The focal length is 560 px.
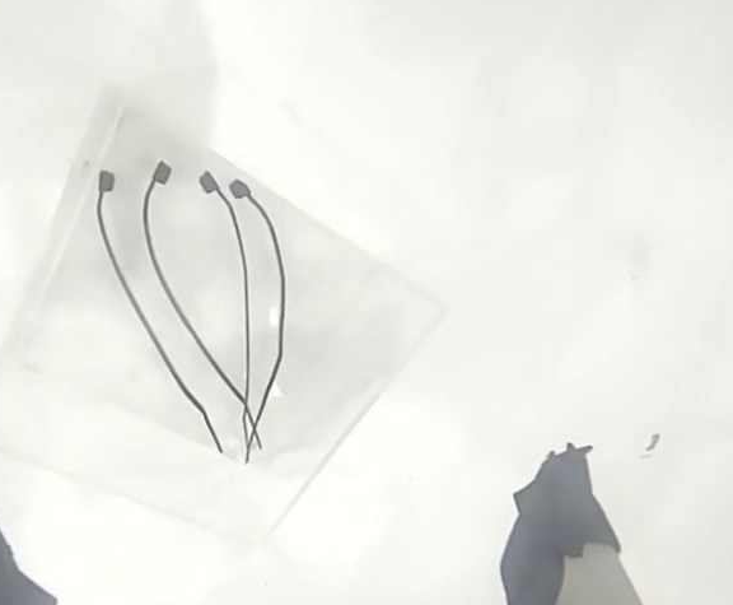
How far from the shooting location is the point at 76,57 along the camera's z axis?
152mm

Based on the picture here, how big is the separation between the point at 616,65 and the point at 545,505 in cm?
13.5

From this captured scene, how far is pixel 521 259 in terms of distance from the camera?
0.207 m

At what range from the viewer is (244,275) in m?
0.181

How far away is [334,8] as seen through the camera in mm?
167

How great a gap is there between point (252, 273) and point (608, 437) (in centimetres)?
16.1

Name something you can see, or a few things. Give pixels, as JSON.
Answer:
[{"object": "clear shallow tray", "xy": [351, 317]}]

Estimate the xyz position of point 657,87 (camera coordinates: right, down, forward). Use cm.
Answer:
(7.8, -5.6, 20.0)

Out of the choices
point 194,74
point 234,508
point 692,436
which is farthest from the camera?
point 692,436

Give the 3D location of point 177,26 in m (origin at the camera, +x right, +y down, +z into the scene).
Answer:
(-0.050, -0.067, 0.157)

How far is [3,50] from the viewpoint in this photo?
14.6cm

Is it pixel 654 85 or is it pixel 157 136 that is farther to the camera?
pixel 654 85

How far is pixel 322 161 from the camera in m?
0.178

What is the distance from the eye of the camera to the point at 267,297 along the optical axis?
0.185 m

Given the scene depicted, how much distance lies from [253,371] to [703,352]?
0.169 meters

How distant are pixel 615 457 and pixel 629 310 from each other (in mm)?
66

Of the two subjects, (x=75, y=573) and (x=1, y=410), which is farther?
(x=75, y=573)

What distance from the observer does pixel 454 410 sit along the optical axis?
0.221 metres
